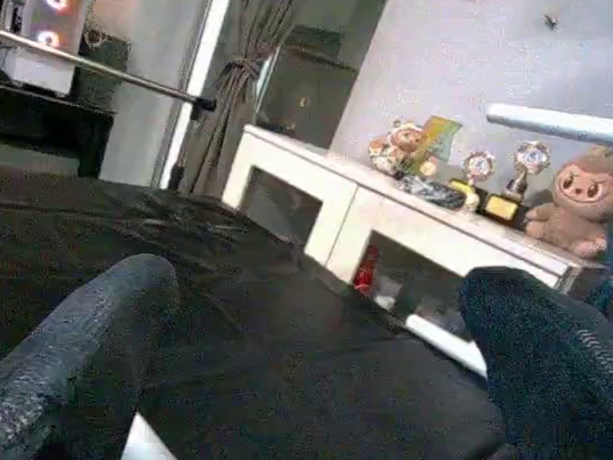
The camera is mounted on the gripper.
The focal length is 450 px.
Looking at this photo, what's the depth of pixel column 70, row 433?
6 centimetres

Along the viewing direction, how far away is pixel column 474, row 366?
59 centimetres

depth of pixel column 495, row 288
9 centimetres

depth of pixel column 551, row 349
7 centimetres

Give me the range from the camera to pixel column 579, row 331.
7 centimetres

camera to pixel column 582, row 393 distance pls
7 centimetres

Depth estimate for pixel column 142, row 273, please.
8 centimetres

